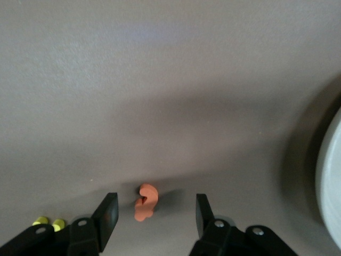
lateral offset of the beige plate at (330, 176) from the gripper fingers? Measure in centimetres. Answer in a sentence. Compared with the fingertips, the beige plate at (330, 176) sits off to the side by 13.1 cm right.
